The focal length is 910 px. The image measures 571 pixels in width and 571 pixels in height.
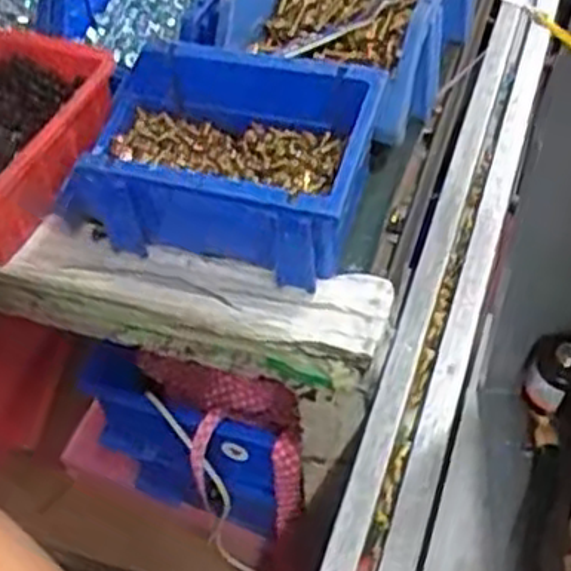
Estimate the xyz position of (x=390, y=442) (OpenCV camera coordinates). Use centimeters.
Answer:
(5.2, 7.8, 45.5)

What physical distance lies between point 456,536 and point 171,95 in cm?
28.5

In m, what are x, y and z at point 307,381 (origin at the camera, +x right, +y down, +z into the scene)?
(0.011, 0.050, 0.472)

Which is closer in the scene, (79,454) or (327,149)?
(327,149)

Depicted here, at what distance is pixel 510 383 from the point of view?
447 millimetres

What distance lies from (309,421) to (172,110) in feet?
0.638

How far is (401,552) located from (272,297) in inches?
5.63

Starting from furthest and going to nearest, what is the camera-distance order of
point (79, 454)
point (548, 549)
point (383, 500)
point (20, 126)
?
point (79, 454) > point (20, 126) > point (383, 500) > point (548, 549)

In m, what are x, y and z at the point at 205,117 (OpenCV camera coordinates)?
(-0.046, -0.097, 0.523)

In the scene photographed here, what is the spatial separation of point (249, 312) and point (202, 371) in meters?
0.220

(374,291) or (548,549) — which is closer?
(548,549)

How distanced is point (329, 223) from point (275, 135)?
0.334 feet

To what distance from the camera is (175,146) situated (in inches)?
20.64

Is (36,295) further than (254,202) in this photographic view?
Yes

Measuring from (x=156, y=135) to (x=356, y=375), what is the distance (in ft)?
0.614

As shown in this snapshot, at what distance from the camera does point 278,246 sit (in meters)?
0.456

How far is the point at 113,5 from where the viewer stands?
58.9cm

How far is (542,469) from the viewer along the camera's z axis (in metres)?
0.420

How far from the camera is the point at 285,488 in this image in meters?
0.632

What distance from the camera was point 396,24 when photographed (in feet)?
1.784

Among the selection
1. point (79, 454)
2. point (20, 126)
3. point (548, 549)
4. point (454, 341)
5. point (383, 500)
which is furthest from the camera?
point (79, 454)

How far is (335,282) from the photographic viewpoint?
18.88 inches

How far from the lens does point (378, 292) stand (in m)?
0.474
